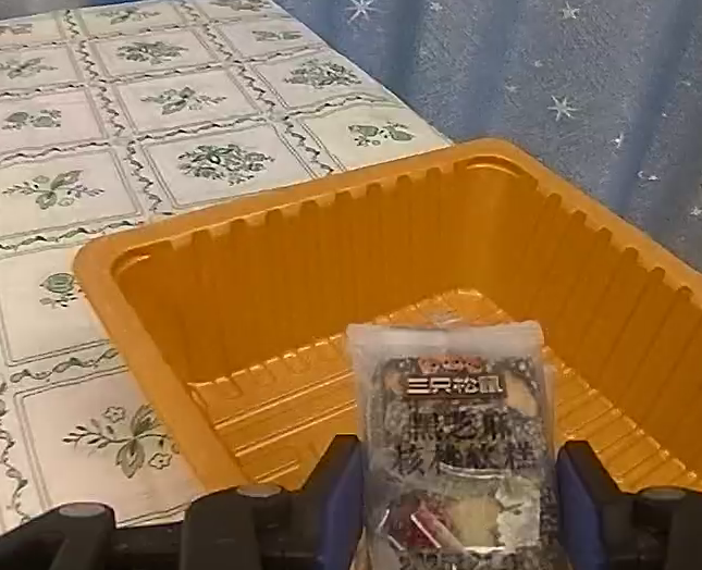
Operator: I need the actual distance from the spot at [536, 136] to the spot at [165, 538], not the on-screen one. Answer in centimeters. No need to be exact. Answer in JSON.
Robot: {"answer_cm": 83}
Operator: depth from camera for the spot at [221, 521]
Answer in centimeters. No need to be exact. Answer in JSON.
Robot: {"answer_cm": 10}
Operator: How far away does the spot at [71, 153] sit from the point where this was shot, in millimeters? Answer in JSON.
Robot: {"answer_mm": 437}
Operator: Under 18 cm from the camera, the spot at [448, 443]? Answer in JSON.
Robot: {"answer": true}
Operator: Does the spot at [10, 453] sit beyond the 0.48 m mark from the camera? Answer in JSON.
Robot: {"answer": false}
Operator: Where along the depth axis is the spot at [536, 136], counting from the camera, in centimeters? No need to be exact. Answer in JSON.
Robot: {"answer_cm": 87}
